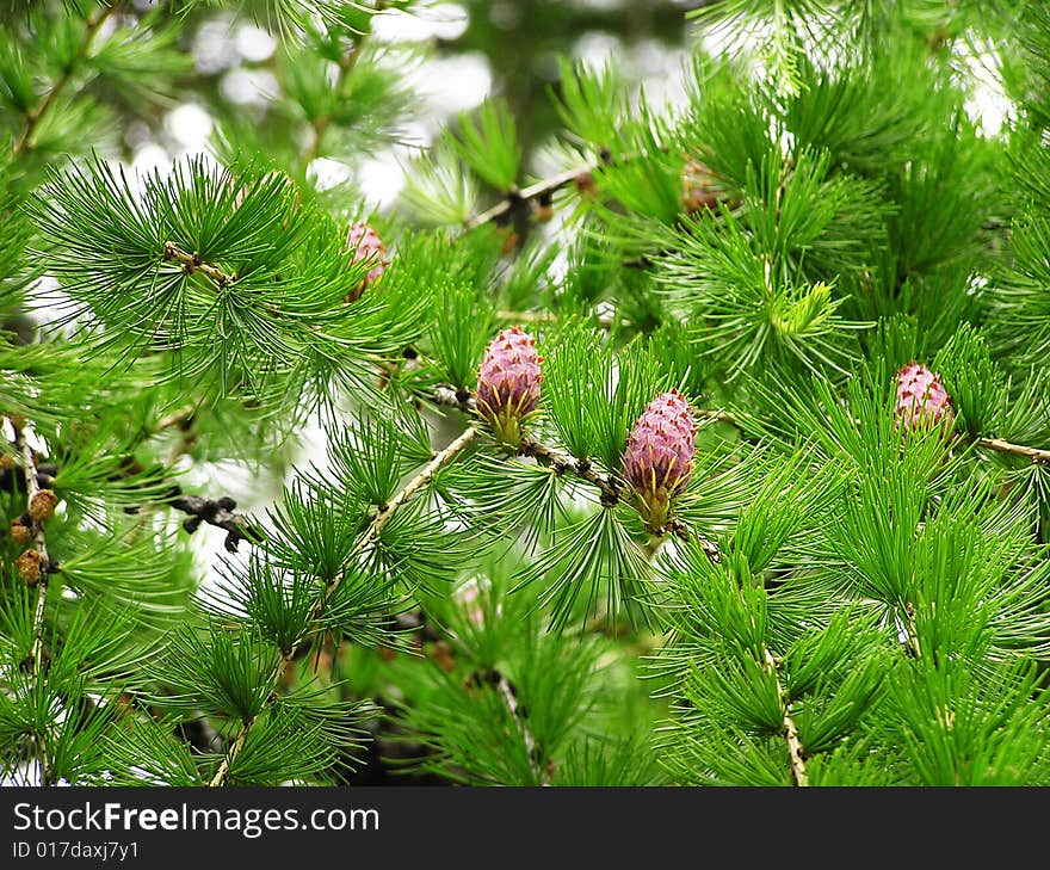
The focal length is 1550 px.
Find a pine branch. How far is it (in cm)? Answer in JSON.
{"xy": [41, 582], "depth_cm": 33.1}
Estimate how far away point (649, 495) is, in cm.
28.7
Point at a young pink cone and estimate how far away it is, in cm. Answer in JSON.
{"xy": [660, 457], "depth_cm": 28.4}
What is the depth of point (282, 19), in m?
0.305
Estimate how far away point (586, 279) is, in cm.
39.3
